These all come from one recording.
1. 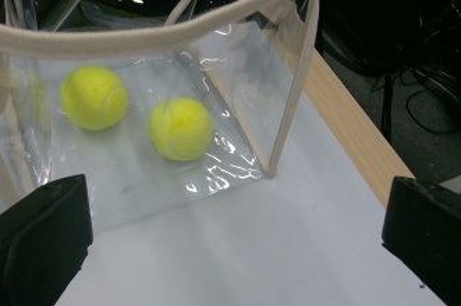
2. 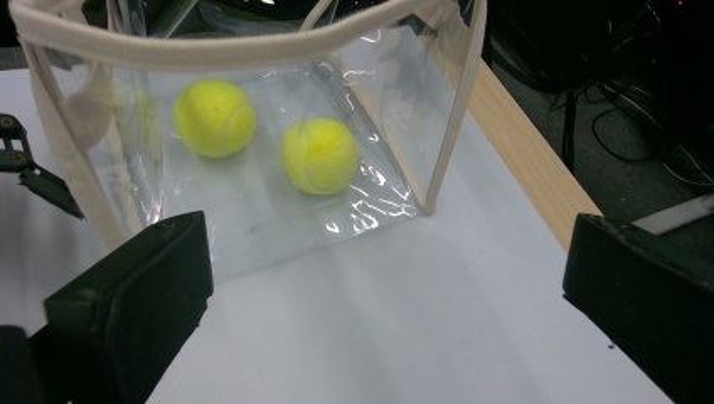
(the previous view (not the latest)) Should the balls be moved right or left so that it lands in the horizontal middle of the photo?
right
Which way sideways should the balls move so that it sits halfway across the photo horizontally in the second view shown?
right
